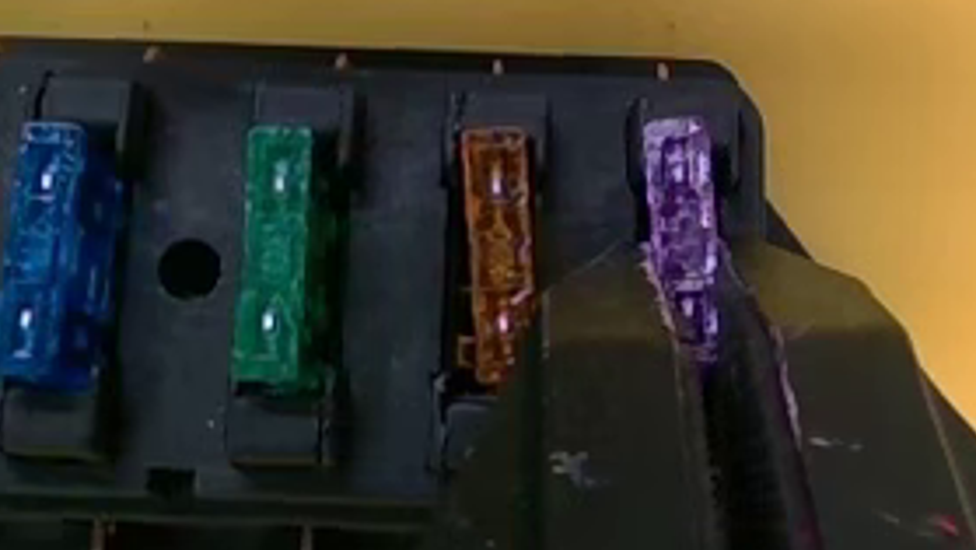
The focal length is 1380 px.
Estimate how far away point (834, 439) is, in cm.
7.0
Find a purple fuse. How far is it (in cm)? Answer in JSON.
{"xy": [676, 145], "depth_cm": 10.2}
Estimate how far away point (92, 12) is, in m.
0.14
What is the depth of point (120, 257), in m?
0.11
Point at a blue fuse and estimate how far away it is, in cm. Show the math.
Position in the image: (68, 208)
Edges: (41, 388), (82, 129)
Size in the image = sqrt((82 - 41)^2 + (388 - 129)^2) = 262 px
Physical size: about 2.0 cm
Distance = focal length * physical size / size in the image = 1380 * 2.0 / 262 = 10.5 cm
